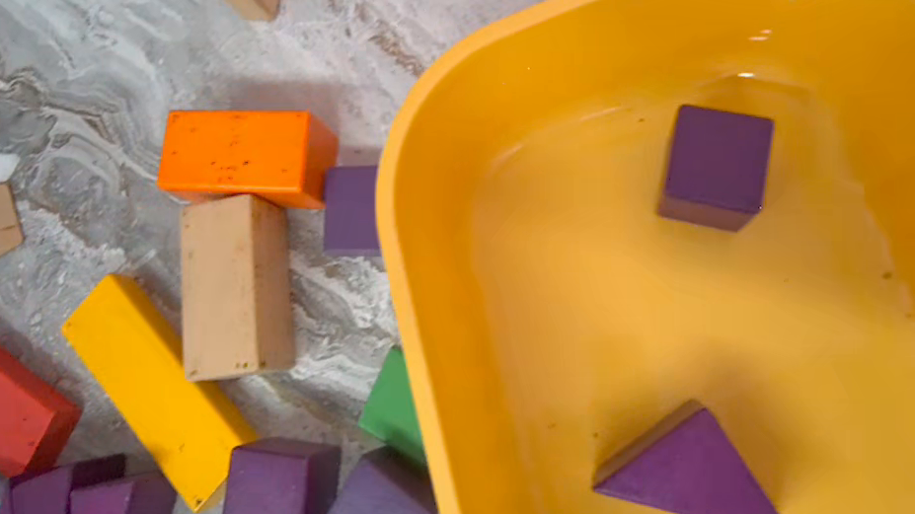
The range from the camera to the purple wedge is 192 mm.
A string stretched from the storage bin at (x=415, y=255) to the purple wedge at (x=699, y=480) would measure 102 mm.
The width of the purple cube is 30 mm.
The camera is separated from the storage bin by 197 mm.
